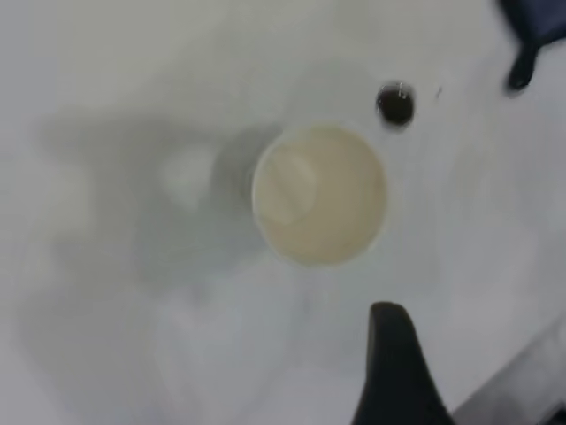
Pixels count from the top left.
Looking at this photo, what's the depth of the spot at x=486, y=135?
19 inches
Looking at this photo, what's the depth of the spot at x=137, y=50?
16 inches
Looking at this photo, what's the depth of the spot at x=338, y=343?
19 inches
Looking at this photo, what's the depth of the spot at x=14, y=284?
16 inches
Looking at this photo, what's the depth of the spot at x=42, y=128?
16 inches
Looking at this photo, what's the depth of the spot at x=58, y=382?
17 inches
